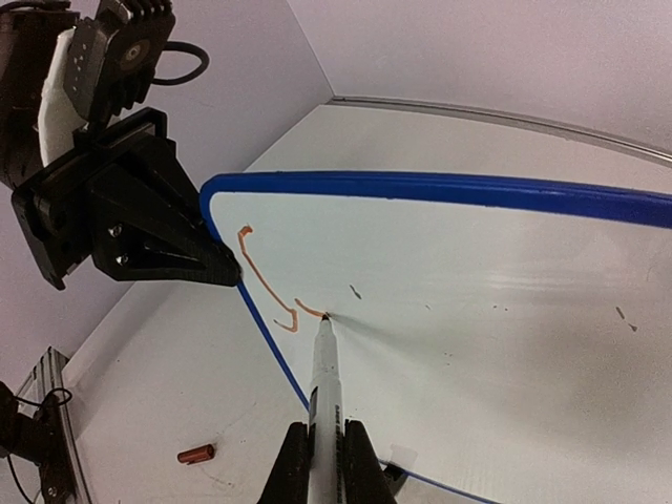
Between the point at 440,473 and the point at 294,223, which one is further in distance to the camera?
the point at 440,473

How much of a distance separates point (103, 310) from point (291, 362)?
52.6 cm

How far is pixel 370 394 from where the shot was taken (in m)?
0.171

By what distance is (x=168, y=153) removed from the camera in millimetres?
166

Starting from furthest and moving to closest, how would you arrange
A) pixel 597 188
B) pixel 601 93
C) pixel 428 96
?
pixel 428 96 > pixel 601 93 > pixel 597 188

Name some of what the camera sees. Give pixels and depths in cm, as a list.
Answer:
- marker (323, 368): 11.3 cm

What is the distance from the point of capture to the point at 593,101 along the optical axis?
340 millimetres

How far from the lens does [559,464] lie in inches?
4.75

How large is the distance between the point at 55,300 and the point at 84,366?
0.126m

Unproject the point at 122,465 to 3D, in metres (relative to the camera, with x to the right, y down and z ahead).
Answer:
(-0.240, 0.248, 0.325)

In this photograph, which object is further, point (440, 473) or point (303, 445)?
point (440, 473)

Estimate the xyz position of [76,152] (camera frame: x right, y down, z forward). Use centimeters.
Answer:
(-12.4, -4.9, 14.4)

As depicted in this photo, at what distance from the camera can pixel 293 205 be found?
0.381 ft

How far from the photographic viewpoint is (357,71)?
61.8 cm

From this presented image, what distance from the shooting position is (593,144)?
0.345m

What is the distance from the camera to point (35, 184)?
0.125 m

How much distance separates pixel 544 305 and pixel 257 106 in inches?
25.18

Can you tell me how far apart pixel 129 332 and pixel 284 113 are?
1.581 feet
